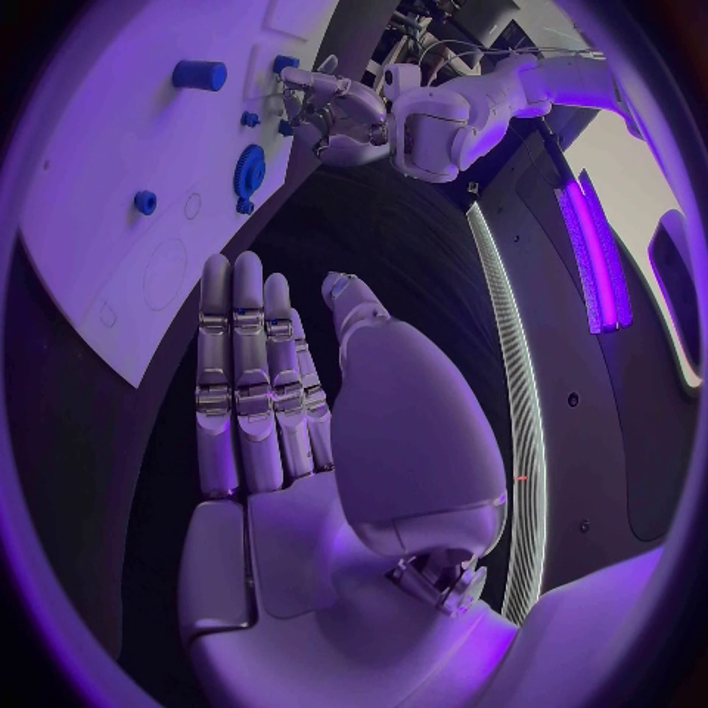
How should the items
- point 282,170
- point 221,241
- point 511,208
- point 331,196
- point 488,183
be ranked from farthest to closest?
point 488,183 > point 511,208 > point 331,196 > point 282,170 > point 221,241

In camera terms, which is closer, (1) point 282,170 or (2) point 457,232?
(1) point 282,170

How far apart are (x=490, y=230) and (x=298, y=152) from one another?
263.0 cm

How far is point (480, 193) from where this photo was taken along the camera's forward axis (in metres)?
2.281

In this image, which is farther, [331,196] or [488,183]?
[488,183]

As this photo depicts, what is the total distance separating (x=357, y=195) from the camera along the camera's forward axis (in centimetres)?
123.8

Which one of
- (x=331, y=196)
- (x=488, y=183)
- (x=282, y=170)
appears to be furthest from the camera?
(x=488, y=183)

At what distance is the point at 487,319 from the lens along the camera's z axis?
4.811 ft

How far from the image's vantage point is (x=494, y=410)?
1089 millimetres

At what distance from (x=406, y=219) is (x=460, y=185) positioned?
6.102 feet

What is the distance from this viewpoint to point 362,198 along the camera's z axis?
1.247m

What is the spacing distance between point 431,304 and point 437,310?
50mm

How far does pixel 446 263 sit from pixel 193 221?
1.682 meters

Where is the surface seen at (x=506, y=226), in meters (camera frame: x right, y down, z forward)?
(1.826, -1.184, 1.676)

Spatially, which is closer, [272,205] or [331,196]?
[272,205]

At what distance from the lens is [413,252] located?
1260mm

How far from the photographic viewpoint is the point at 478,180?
7.078 ft

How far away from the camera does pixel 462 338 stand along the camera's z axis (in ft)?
3.840

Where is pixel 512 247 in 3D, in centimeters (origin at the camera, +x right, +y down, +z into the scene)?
(170.8, -89.6, 153.2)

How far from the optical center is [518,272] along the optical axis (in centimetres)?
140.0

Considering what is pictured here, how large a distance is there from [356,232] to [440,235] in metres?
1.030

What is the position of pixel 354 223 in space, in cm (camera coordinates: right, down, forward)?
(3.8, -63.1, 109.6)

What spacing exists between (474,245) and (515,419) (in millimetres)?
1825
